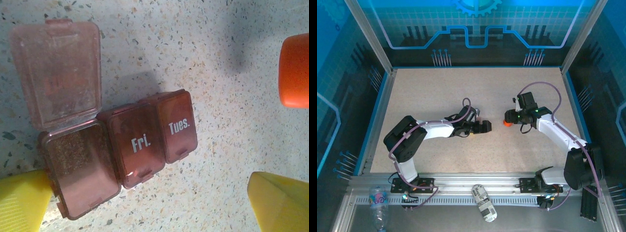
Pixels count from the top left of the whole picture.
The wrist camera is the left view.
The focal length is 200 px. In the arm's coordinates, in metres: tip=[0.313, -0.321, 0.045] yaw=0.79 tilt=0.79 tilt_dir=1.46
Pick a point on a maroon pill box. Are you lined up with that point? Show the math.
Maroon pill box: pixel (136, 145)
Spot straight below the gripper: (136, 175)
Gap right in the image ≈ -0.001 m
Gap up in the image ≈ 0.016 m
Image right, in the arm's axes = (cos(yaw), sin(yaw)) = (cos(0.79), sin(0.79)) = (0.704, 0.710)
Image up, in the arm's axes = (-sin(yaw), cos(yaw)) = (-0.710, 0.704)
Move = gap right × image right + gap up × image up = -0.001 × (0.704, 0.710) + 0.016 × (-0.710, 0.704) = (-0.012, 0.011) m
New position = tip + move = (0.313, -0.321) + (-0.012, 0.011) = (0.301, -0.310) m
Length of the move = √((-0.012)² + 0.011²) = 0.016 m
Lined up (within 0.02 m)? 0.016 < 0.02, so yes
